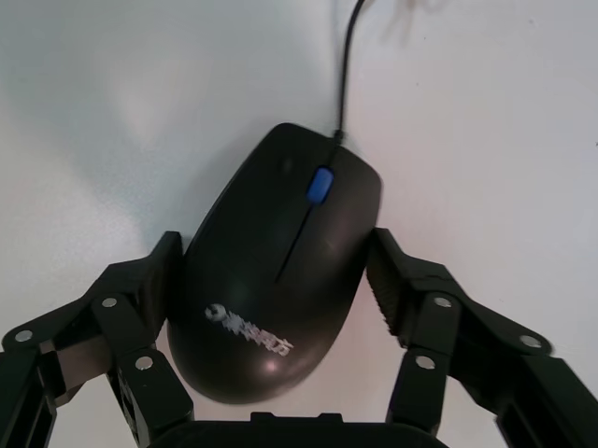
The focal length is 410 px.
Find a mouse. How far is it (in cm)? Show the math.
Location: (275, 260)
Edge pixels: (209, 398), (337, 143)
Size in pixels = sqrt((337 - 209)^2 + (398 - 143)^2) = 285 px
True size ≈ 9.6 cm
Depth = focal length * true size / size in pixels = 410 * 9.6 / 285 = 13.8 cm
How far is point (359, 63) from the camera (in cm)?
17.1
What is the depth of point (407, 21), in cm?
17.5
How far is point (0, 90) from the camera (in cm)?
16.1
